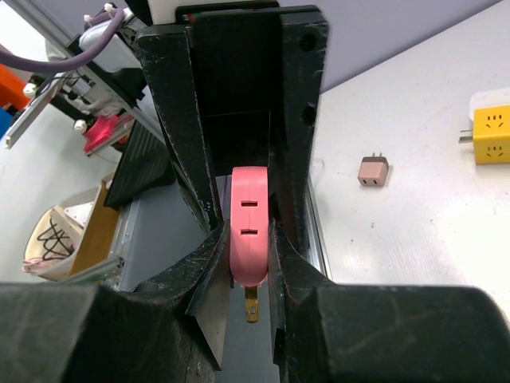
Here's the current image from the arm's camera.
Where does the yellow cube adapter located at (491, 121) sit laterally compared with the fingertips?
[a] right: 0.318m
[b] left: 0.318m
a
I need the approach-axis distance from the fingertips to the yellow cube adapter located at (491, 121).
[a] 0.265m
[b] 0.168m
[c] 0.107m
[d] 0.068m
a
